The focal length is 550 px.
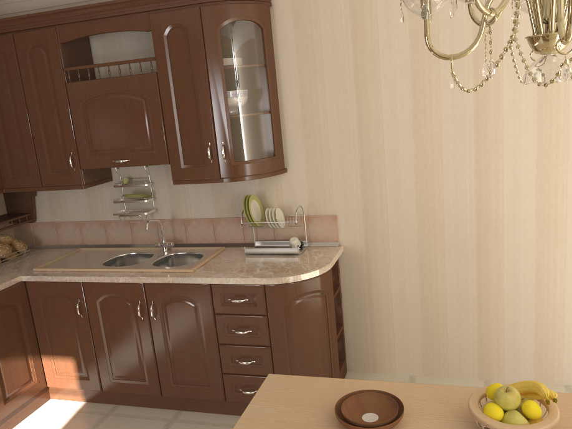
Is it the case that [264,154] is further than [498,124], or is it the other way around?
[264,154]

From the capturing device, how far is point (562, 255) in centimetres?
294

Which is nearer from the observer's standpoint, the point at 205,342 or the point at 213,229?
the point at 205,342

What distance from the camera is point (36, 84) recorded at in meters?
3.32

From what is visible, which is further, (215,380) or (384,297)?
(384,297)

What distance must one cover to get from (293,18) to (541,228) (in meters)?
1.77

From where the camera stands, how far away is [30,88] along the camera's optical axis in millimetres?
3329

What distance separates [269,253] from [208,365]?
71 cm

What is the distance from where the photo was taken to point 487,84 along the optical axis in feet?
9.38

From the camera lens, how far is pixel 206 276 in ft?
9.64

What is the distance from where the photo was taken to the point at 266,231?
3.41 m

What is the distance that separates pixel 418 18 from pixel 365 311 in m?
1.69

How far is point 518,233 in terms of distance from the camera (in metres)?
2.98

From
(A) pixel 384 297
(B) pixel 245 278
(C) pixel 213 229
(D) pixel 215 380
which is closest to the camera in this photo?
(B) pixel 245 278

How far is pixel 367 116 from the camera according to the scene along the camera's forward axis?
3079mm

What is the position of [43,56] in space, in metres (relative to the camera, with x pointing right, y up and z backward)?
(-1.41, 0.92, -3.26)

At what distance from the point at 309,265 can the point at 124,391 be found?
4.49 feet

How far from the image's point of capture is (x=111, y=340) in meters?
3.22

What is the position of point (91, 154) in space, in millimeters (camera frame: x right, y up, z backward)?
(-1161, 356, -3316)

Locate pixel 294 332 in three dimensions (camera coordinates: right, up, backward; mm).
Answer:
(46, -621, -2887)

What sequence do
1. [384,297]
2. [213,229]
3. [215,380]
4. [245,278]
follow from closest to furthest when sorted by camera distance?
[245,278], [215,380], [384,297], [213,229]

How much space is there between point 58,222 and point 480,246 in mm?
2791

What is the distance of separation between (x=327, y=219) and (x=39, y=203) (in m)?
2.06
